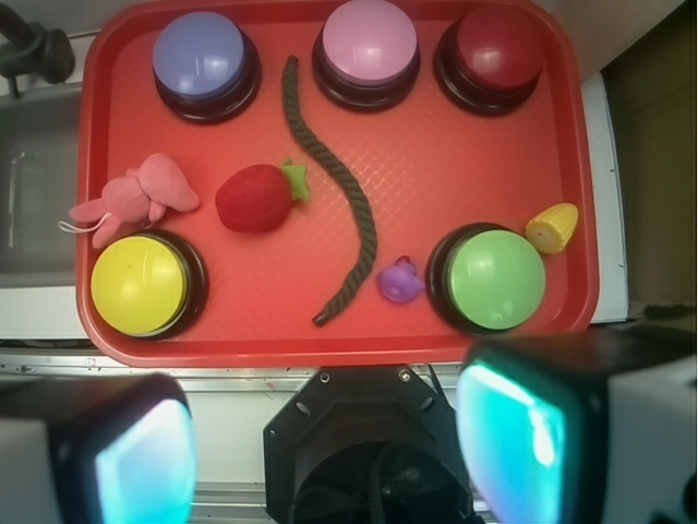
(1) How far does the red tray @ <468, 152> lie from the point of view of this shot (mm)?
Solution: 294
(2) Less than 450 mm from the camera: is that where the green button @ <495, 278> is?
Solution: yes
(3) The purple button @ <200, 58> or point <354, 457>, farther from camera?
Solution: purple button @ <200, 58>
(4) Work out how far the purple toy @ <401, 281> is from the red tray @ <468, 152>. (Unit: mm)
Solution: 127
